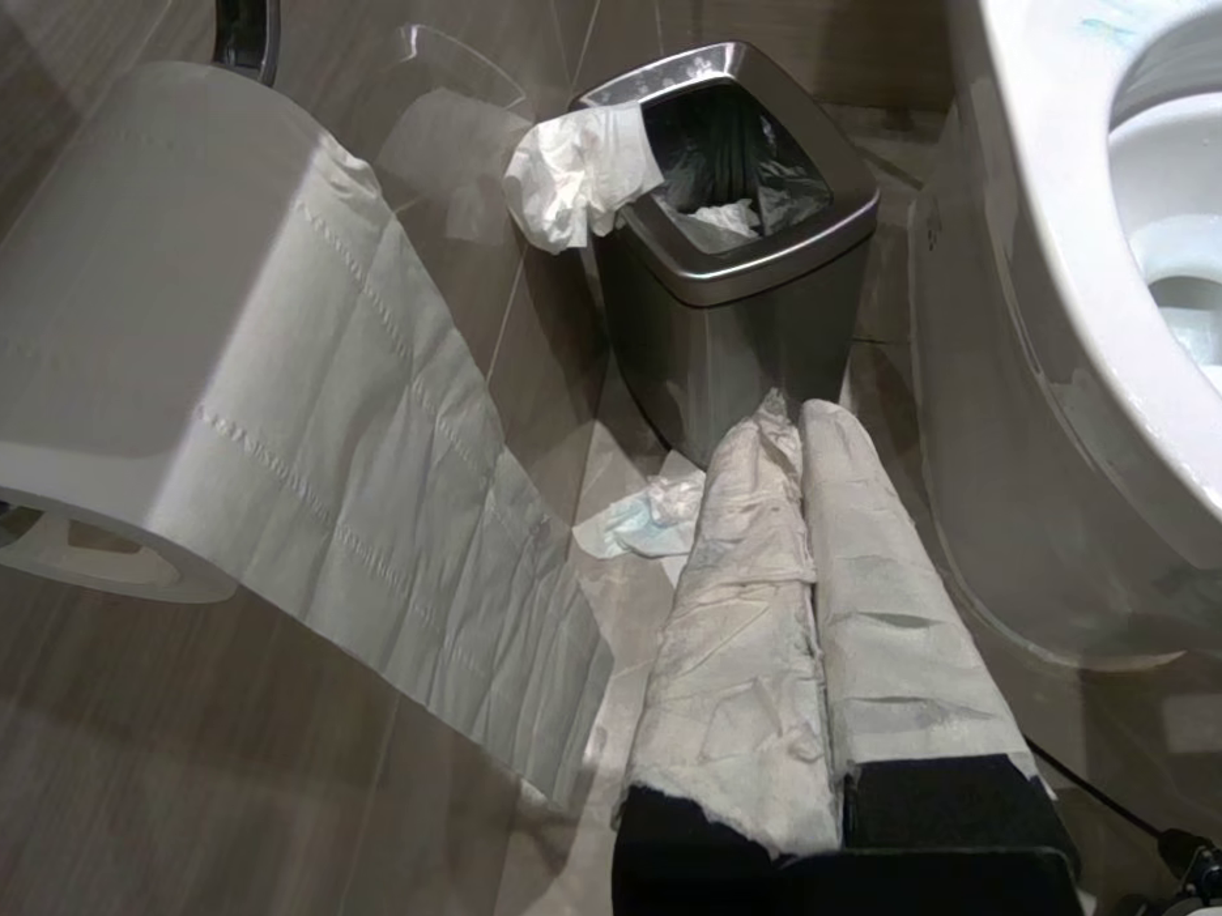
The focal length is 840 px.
[INFO] breadth of the tissue located at 584,165: 4.2 in
[INFO] nearest pick (the toilet roll located at 195,383, the tissue located at 584,165): the toilet roll
